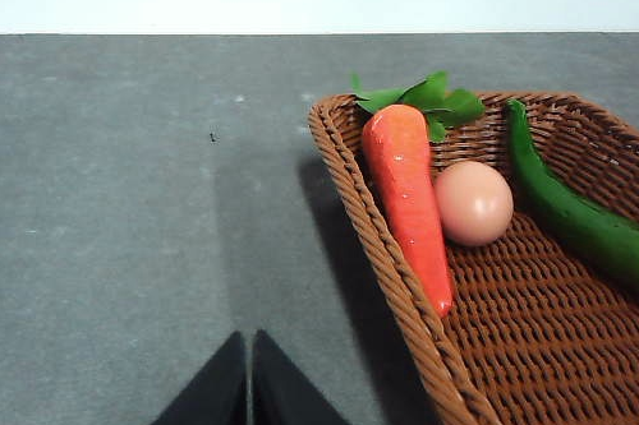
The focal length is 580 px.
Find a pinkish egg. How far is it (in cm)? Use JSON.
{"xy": [473, 203], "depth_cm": 31.5}
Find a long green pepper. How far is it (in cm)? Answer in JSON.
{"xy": [579, 221], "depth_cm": 32.2}
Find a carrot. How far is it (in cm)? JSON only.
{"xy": [409, 201], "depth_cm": 31.1}
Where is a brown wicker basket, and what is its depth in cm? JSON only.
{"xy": [400, 298], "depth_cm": 22.2}
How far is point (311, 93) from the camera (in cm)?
56.1
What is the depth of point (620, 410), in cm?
24.2
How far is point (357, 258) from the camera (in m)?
0.34
